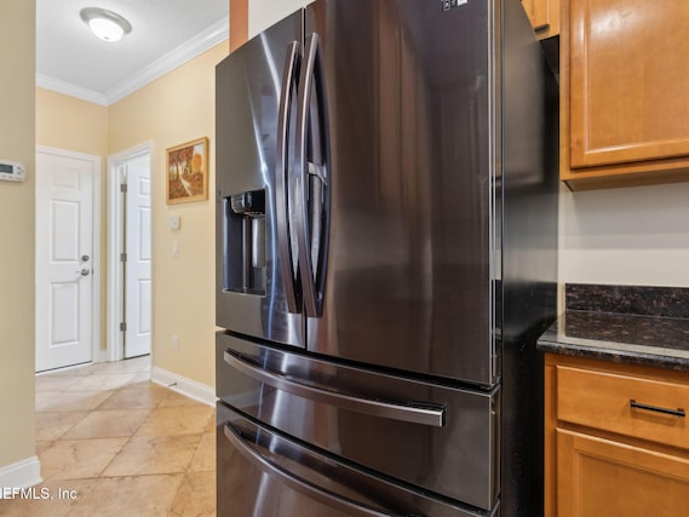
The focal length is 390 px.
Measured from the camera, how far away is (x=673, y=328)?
115 cm

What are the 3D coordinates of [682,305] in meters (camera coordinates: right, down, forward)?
(1.10, 0.15, 1.30)

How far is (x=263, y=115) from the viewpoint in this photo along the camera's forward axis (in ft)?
3.77

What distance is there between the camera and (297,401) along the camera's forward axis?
3.45ft

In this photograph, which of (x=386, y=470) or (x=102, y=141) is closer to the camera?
(x=386, y=470)

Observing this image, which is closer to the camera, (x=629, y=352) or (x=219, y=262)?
(x=629, y=352)

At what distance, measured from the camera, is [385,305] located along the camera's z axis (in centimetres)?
89

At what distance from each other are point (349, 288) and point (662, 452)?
2.55ft

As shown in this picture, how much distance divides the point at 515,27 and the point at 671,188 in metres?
0.86

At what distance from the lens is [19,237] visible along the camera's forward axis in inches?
72.9

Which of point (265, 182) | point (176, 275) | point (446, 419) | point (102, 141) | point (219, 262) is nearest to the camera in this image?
point (446, 419)

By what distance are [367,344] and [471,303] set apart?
0.87 feet

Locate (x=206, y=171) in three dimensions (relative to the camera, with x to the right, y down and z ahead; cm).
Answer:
(-106, -67, 291)

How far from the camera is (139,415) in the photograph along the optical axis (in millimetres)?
2659

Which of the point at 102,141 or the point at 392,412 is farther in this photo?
the point at 102,141

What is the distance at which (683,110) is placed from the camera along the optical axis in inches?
42.1

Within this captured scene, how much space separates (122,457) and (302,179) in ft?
6.83

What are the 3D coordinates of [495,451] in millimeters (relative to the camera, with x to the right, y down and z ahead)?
(313, 400, 813)

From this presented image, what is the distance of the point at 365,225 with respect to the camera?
0.92 m

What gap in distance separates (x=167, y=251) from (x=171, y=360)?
93cm

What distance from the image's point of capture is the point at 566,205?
1488 mm

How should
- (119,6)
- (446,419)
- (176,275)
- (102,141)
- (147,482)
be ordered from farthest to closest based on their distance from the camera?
(102,141), (176,275), (119,6), (147,482), (446,419)

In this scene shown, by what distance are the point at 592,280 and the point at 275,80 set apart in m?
1.31
